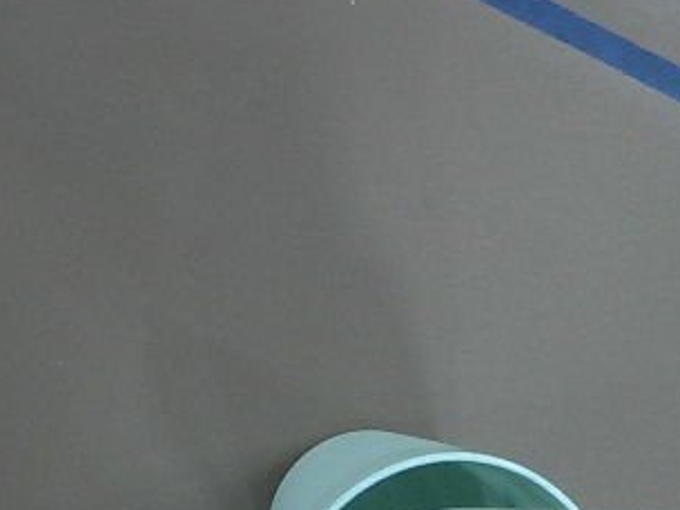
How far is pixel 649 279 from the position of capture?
31.9cm

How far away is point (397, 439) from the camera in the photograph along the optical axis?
11.57 inches

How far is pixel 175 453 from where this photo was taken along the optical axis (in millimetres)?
292

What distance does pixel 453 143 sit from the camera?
307 mm

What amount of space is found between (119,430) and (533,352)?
123 millimetres

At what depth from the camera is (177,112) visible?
0.953ft

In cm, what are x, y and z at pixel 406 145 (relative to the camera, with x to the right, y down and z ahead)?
(1.9, -3.2, 30.4)

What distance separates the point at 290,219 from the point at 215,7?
2.53 inches

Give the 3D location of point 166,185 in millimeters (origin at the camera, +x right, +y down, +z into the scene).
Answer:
(-49, -20, 290)

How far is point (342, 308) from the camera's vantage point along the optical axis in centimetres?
30.1

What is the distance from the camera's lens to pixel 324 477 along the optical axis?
0.897 feet

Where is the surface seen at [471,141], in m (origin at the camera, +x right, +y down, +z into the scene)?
(0.039, -0.034, 0.308)

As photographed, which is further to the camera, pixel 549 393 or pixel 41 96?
pixel 549 393

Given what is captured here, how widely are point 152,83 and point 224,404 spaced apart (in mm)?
93

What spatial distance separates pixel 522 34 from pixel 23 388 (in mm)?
177

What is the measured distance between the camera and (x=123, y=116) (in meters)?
0.287

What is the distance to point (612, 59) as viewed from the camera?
315 mm

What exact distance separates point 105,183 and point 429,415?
11.5 centimetres

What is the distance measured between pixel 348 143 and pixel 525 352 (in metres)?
0.081

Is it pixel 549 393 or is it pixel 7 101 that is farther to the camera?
pixel 549 393

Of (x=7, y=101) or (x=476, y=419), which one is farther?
(x=476, y=419)
